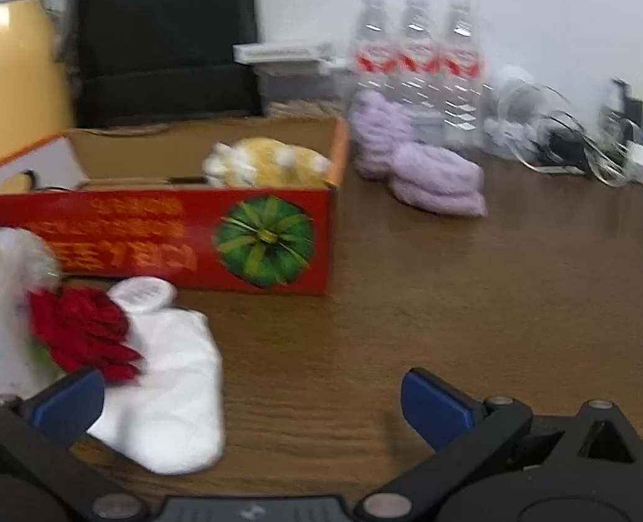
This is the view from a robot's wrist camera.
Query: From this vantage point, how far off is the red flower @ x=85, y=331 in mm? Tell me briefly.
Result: Around 168 mm.
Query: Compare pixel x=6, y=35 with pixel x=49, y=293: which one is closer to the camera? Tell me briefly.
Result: Closer: pixel x=49, y=293
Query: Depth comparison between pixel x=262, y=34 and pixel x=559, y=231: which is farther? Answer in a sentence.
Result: I think pixel x=262, y=34.
